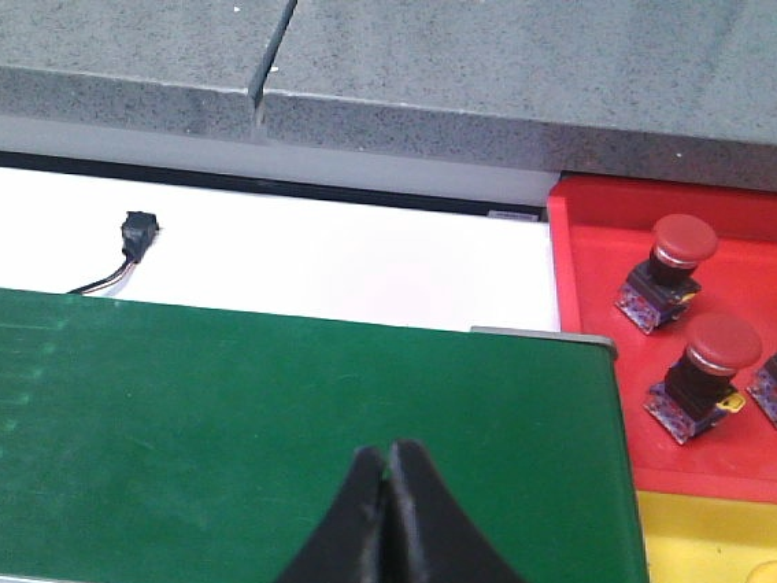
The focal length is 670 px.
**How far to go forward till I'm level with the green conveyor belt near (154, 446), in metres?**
About 0.170 metres.

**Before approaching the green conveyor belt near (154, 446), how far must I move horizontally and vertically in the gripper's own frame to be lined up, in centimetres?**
10.9 centimetres left; 9.5 centimetres down.

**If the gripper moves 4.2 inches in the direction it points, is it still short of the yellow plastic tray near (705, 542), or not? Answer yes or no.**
Yes.

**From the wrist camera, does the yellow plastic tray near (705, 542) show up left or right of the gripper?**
Right.

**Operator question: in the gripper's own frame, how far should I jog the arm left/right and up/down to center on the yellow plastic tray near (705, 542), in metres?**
0.167 metres right; 0.170 metres down.

